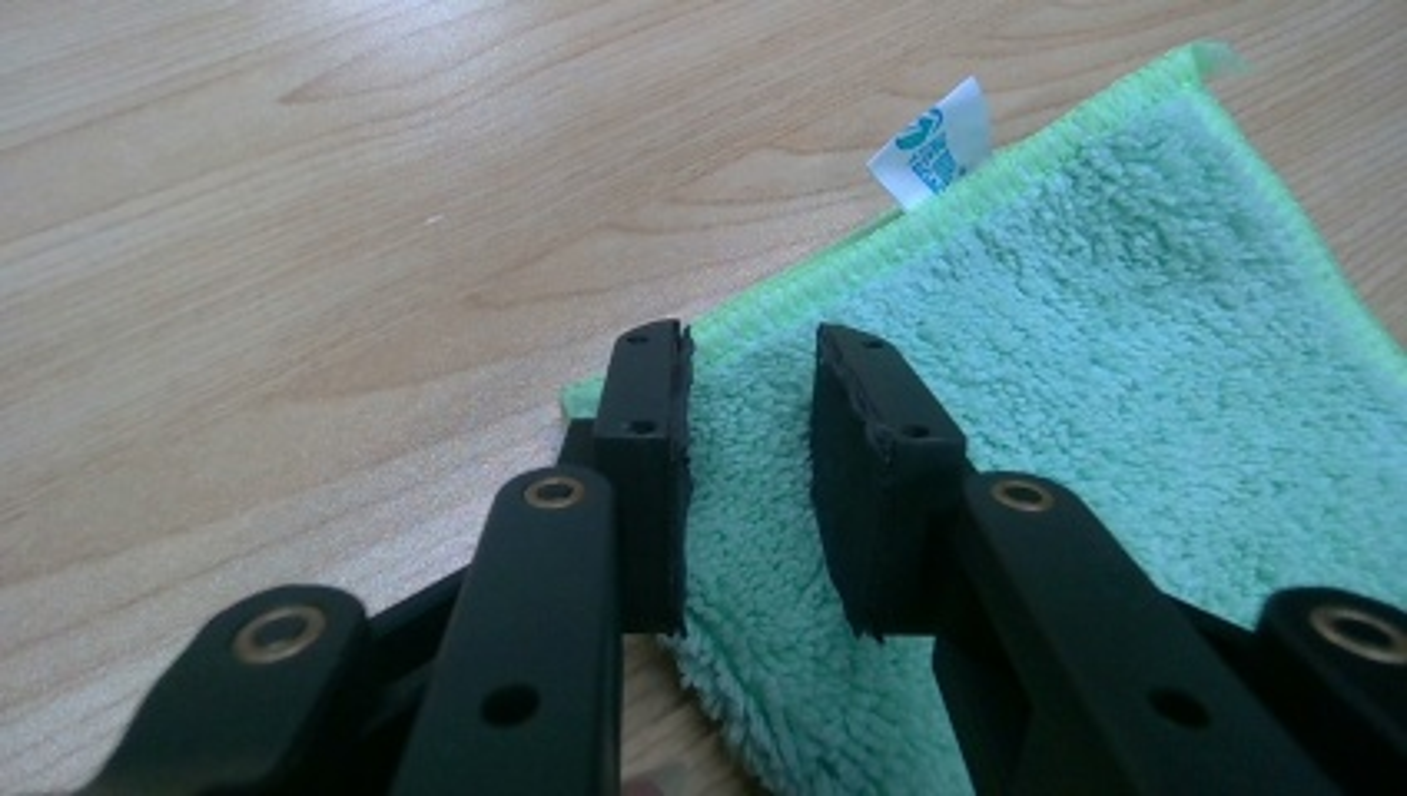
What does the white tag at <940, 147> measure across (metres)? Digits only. 0.011
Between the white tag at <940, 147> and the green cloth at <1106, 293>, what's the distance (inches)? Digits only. 1.4
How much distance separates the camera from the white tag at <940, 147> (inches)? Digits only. 4.6
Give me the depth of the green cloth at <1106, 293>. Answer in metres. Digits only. 0.113
